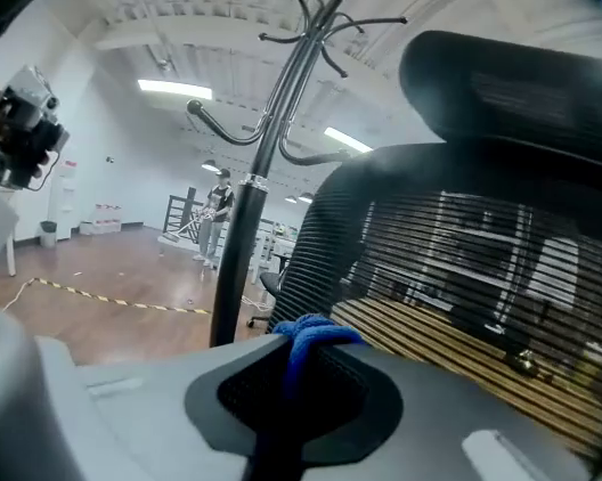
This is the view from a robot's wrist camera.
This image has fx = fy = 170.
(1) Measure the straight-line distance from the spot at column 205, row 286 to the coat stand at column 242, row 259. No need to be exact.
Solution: ~213 cm
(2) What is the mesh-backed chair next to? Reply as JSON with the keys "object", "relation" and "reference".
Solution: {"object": "mesh-backed chair", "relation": "next to", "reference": "black stand with curved hooks"}
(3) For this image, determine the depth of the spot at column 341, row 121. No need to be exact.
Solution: ~279 cm
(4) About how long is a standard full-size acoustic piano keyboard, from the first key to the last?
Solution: A standard 88-key piano keyboard is about 1.2 metres long.
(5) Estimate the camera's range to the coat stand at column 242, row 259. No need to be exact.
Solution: ~28 cm
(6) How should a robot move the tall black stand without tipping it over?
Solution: Grip the central pole firmly, keep it upright and move it slowly, rather than pulling on a hook.
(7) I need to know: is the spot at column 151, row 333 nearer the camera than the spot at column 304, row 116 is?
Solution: Yes
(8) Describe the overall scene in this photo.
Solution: This is a wide-angle view of a bright, high-ceilinged indoor workspace with white walls and a brown floor. A black mesh-backed chair and a black stand with curved hooks are in the foreground. Farther back, a person in a cap stands near some equipment, and a yellow and black striped line runs across the floor.
